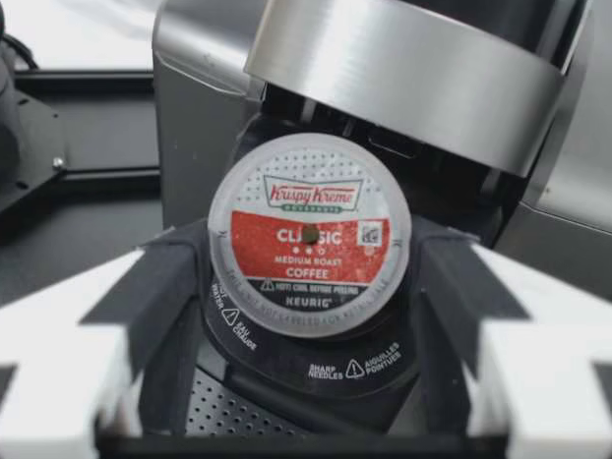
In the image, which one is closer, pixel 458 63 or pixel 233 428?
pixel 458 63

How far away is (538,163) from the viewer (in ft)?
0.843

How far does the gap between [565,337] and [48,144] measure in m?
0.584

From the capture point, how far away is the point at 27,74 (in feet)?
2.134

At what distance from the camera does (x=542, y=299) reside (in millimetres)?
78

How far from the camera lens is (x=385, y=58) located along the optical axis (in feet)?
0.546

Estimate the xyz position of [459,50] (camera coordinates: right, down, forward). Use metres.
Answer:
(0.040, -0.047, 0.166)

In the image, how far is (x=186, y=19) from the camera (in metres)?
0.268

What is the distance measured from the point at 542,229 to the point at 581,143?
0.127 ft

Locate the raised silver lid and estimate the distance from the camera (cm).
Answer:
(400, 63), 16.6 cm

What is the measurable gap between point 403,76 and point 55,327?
4.80 inches

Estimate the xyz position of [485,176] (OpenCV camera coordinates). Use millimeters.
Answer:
(61, -18, 214)

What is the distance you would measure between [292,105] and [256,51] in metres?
0.033

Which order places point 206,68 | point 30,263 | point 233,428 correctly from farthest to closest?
1. point 30,263
2. point 233,428
3. point 206,68

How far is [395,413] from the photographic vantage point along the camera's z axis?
39.1 cm

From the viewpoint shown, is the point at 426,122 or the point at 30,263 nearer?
the point at 426,122

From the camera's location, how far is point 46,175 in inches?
21.73

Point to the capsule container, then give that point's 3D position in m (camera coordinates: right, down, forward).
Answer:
(314, 364), at (0.003, 0.044, 0.205)

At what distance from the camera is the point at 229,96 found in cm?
27.0
